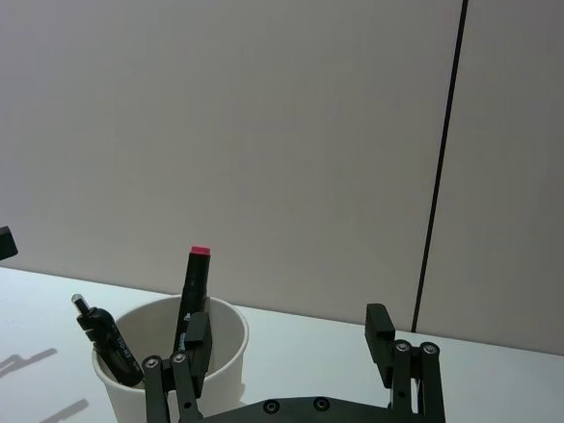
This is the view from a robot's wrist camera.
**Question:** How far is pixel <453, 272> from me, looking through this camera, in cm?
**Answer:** It's roughly 37.5 centimeters from the lens.

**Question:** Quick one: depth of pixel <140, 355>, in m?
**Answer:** It's about 0.257 meters away.

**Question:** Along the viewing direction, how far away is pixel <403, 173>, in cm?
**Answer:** 35.4 centimeters from the camera.

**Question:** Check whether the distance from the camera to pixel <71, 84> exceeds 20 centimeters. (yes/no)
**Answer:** Yes

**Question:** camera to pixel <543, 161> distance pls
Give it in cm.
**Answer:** Roughly 32.0 centimeters.

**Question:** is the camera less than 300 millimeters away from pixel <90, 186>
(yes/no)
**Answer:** No

